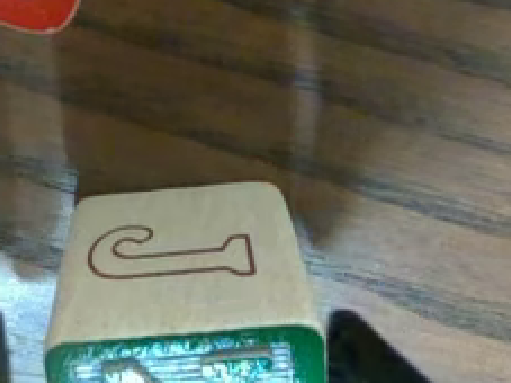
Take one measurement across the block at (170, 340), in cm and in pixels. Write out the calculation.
Real size ≈ 2.8 cm
Opposite edges: (48, 340), (323, 340)
Size in the image = 323 − 48 = 275 px
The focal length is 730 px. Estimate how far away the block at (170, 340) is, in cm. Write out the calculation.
Distance = focal length × real size / size in the image = 730 × 2.8 / 275 = 7.4 cm
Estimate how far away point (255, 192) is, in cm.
9.8
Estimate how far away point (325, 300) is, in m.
0.11
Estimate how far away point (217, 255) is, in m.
0.09
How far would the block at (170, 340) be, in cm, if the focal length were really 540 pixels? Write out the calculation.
Distance = focal length × real size / size in the image = 540 × 2.8 / 275 = 5.5 cm
